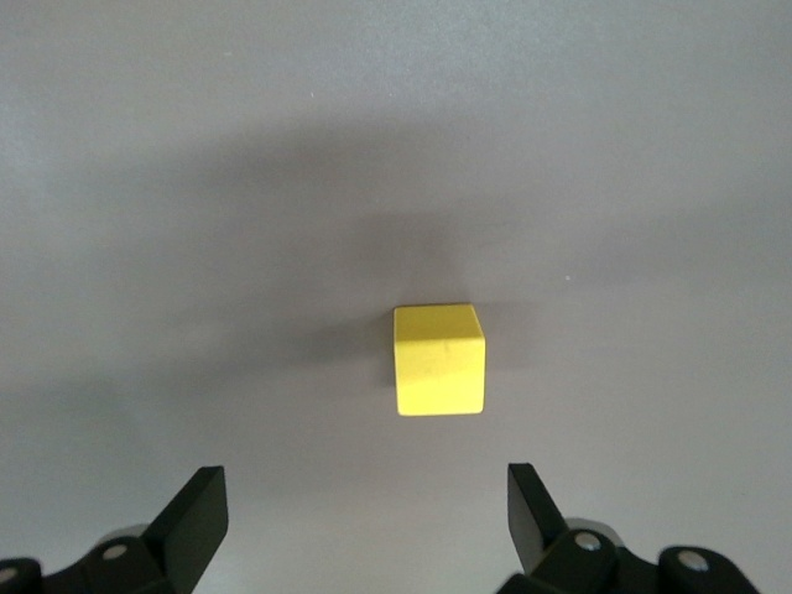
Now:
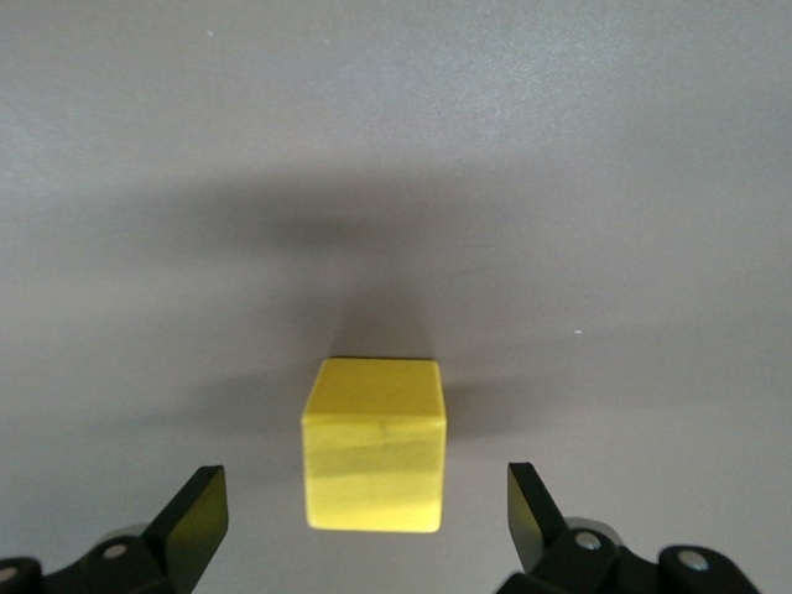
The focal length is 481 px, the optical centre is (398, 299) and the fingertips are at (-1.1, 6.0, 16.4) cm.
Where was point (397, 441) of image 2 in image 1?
[454, 355]
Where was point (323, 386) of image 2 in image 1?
[400, 325]
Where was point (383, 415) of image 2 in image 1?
[444, 339]
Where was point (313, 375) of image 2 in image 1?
[389, 318]
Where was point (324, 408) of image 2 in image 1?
[405, 338]
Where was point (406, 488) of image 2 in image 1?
[461, 384]
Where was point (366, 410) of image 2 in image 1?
[433, 337]
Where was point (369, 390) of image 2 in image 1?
[431, 325]
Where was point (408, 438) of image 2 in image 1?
[462, 352]
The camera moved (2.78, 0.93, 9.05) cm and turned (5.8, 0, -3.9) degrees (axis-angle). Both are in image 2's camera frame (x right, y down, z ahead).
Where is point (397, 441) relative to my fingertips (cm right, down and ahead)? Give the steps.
In image 1: (454, 355)
Lens distortion: small
Corrected for the turn = (454, 355) rotated by (-5.8, 0, 3.9) degrees = (449, 409)
Parallax in x = 449 - 397 = 52 px
Pixels from centre = 449 - 398 = 51 px
Depth = (focal length · move right - pixels from centre · move ahead) / parallax = (481 · 2.78 - 51 · 9.05) / 52 = (1337.18 - 461.55) / 52 = 875.63 / 52 = 16.8 cm
Right of the camera = (x - centre x) · depth / focal length = (397 - 398) · 16.8 / 481 = 0.0 cm
Down from the camera = (y - centre y) · depth / focal length = (441 - 299) · 16.8 / 481 = 5.0 cm
From the fingertips = (right, down, depth) - fingertips = (0.0, 5.0, 16.8) - (-1.1, 6.0, 16.4) = (1.1, -1.0, 0.4) cm
If I closed now, would that point be between the fingertips? maybe
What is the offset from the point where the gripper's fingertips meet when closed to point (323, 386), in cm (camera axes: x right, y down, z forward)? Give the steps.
In image 1: (400, 325)
Lens distortion: small
Corrected for the turn = (400, 325) rotated by (-5.8, 0, 3.9) degrees = (397, 374)
Parallax in x = 397 - 323 = 74 px
Pixels from centre = 397 - 398 = -1 px
Depth = (focal length · move right - pixels from centre · move ahead) / parallax = (481 · 2.78 - (-1) · 9.05) / 74 = (1337.18 - (-9.05)) / 74 = 1346.23 / 74 = 18.2 cm
Right of the camera = (x - centre x) · depth / focal length = (323 - 398) · 18.2 / 481 = -2.8 cm
Down from the camera = (y - centre y) · depth / focal length = (386 - 299) · 18.2 / 481 = 3.3 cm
From the fingertips = (right, down, depth) - fingertips = (-2.8, 3.3, 18.2) - (-1.1, 6.0, 16.4) = (-1.7, -2.7, 1.8) cm
If I closed now, would that point be between the fingertips? no
